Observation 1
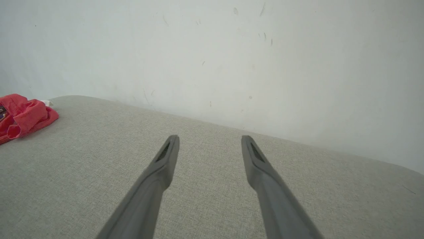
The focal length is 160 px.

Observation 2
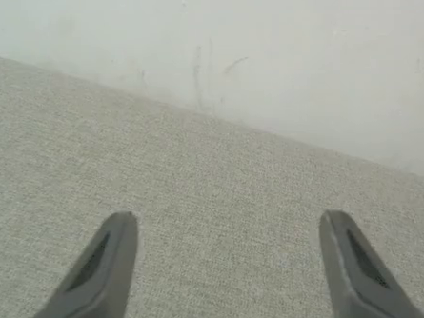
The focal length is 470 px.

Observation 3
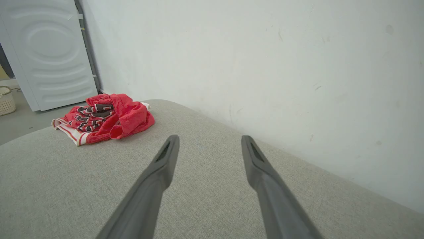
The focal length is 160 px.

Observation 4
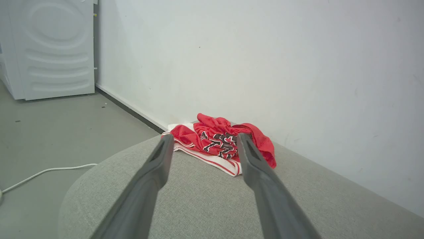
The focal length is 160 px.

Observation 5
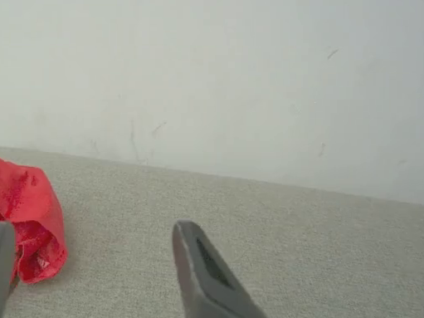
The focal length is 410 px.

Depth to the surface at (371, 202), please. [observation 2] 11.7 inches
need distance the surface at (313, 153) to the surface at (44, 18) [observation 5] 16.4 inches
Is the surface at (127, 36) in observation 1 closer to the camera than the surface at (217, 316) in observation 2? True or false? false
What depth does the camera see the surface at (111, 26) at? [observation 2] 19.5 inches
